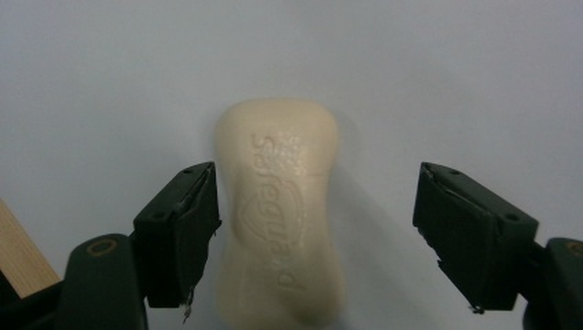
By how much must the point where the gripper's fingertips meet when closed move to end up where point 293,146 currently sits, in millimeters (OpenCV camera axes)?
(-8, -13, -1)

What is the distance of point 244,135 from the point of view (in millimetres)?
112

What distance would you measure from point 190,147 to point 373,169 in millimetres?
88

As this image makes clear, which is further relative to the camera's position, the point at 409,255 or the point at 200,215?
the point at 409,255

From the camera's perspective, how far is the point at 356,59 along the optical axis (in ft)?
0.491

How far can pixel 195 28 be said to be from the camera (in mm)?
150

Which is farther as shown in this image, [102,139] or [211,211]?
[102,139]

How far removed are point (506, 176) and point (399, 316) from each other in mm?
86

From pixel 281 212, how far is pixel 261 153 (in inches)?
0.90

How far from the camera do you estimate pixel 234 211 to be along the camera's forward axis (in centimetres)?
11.2

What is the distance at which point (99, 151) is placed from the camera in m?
0.142

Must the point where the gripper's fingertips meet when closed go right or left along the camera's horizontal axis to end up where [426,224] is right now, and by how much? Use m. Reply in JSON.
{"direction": "right", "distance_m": 0.033}

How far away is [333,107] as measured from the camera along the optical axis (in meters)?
0.147

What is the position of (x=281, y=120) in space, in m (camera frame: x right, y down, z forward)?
(-0.004, -0.017, 0.114)

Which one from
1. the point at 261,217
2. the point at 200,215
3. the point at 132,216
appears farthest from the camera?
the point at 132,216

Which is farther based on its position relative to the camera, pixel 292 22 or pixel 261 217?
pixel 292 22

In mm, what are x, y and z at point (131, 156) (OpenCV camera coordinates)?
(-76, -4, 142)

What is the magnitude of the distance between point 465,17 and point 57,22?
20.8cm

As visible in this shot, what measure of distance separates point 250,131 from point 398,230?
0.275 ft

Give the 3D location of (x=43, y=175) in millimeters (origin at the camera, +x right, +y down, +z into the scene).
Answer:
(-117, 5, 140)

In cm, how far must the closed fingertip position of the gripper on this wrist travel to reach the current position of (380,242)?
5.3

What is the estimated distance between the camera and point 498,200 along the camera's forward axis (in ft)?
0.239

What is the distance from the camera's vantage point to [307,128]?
115mm

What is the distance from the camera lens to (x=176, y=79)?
14.7 cm

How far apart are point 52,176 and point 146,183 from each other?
0.044 m

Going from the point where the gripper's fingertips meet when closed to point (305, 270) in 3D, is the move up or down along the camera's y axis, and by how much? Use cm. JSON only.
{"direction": "down", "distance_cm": 3.1}

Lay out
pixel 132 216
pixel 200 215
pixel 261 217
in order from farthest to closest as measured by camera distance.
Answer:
pixel 132 216, pixel 261 217, pixel 200 215
